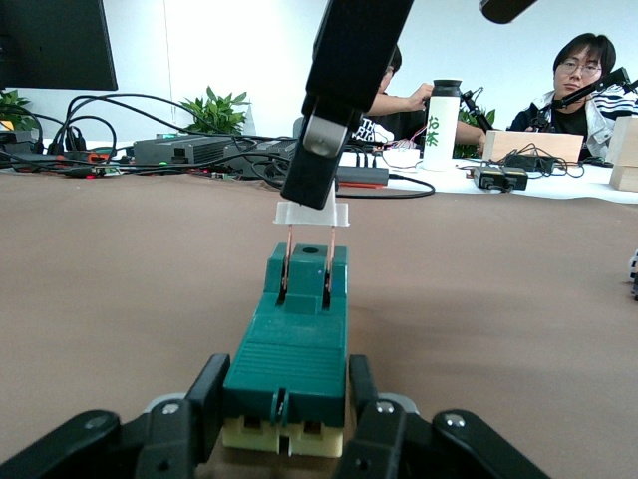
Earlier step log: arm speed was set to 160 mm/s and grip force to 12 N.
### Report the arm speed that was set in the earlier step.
160 mm/s

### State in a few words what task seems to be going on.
Operating a knife switch

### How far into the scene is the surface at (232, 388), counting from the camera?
Approx. 5.3 in

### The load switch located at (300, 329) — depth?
Approx. 6.6 in

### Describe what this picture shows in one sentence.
A robot gripper's black fingers are around a green and cream device on a brown surface, with a black arm-like part reaching its far end and people, electronics and plants in the background.

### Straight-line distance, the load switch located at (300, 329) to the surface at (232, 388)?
Approx. 1.6 in

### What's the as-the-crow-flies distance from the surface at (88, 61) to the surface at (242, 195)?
Approx. 20.0 in

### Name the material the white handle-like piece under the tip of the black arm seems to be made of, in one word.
Plastic

